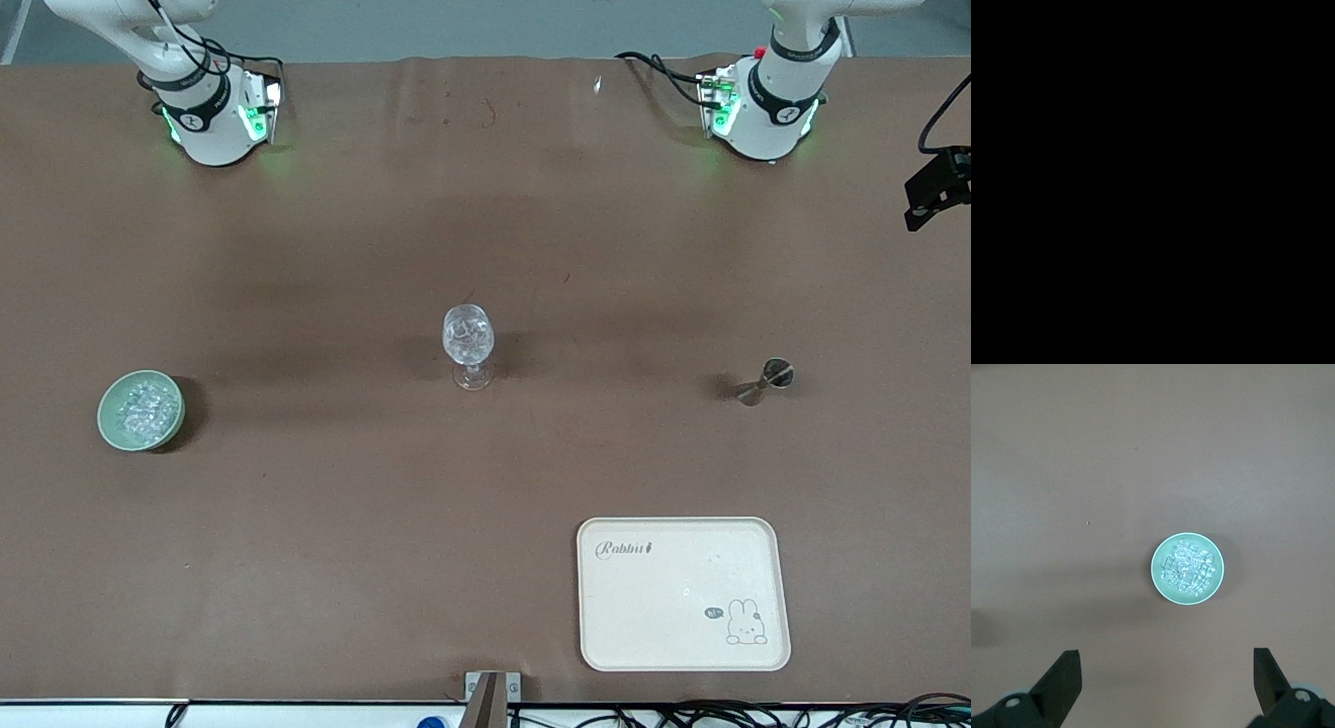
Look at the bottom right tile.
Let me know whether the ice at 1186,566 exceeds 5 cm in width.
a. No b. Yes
b. Yes
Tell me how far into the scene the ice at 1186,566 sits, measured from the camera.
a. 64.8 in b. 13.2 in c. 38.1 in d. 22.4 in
d. 22.4 in
